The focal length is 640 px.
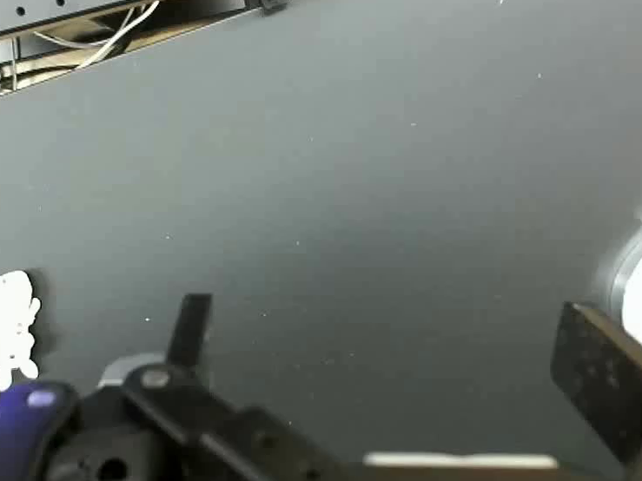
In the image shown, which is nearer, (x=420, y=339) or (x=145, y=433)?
(x=145, y=433)

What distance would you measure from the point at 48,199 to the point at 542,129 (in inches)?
16.41

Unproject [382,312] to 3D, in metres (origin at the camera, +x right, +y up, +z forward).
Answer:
(0.054, -0.064, 0.576)

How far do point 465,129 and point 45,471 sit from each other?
0.50m

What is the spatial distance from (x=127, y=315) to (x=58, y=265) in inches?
2.80

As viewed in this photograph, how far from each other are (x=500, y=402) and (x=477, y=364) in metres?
0.05

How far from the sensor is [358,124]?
53.2cm

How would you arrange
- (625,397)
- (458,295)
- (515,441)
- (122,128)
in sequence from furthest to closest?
(515,441), (458,295), (122,128), (625,397)

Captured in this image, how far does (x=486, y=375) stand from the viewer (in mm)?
612

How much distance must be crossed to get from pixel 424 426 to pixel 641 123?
1.088 ft

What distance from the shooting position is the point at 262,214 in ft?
1.76

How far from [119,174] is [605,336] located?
1.421 feet

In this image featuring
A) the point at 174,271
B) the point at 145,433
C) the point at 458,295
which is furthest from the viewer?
the point at 458,295

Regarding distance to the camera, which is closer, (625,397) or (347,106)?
(625,397)

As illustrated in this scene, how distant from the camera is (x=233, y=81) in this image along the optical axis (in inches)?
19.90

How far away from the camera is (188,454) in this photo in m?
0.09

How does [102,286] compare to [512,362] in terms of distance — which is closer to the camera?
[102,286]

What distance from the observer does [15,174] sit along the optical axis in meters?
0.49

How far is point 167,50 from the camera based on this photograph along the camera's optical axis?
1.611 feet

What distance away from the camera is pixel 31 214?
501 millimetres

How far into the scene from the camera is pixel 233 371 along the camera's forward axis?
0.56 meters

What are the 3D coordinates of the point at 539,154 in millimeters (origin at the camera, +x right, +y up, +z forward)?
(187, 74, 567)

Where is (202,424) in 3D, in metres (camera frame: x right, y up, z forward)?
(-0.018, -0.028, 0.096)
